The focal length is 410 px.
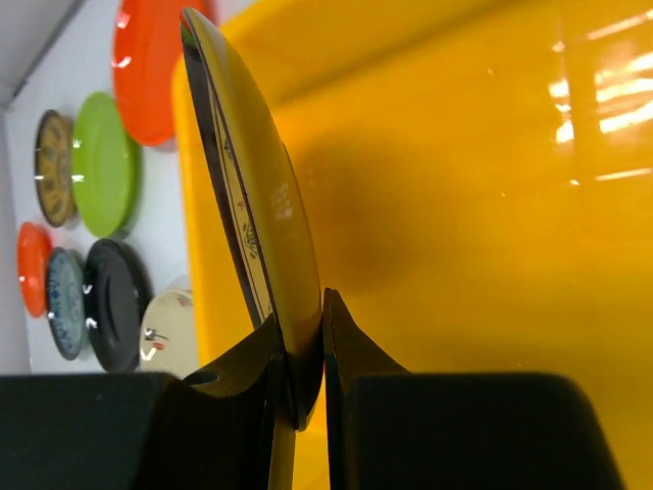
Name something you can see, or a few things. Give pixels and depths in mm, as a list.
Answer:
- plate (250, 195): 94 mm
- bin floor (459, 204): 184 mm

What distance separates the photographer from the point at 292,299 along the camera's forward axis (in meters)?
0.100

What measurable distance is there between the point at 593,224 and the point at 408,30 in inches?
4.52

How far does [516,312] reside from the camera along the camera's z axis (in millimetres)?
171

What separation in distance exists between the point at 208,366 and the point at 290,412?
0.88 inches

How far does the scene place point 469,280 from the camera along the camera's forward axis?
18.3cm

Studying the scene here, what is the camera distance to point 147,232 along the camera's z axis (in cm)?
39.0

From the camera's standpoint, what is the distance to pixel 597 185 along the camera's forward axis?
0.489 ft

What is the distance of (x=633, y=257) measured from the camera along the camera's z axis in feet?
0.470

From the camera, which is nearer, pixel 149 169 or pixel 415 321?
pixel 415 321

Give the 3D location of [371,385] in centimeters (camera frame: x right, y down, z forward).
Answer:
(0.4, 1.1, 3.3)

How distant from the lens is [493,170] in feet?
0.568

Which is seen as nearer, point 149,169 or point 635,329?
point 635,329

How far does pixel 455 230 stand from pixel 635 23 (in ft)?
0.317

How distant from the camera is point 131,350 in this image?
41.2cm

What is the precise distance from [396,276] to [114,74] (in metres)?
0.338

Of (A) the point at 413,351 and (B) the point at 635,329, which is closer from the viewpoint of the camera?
(B) the point at 635,329

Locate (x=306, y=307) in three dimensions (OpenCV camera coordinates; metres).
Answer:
(-0.006, 0.016, 0.107)
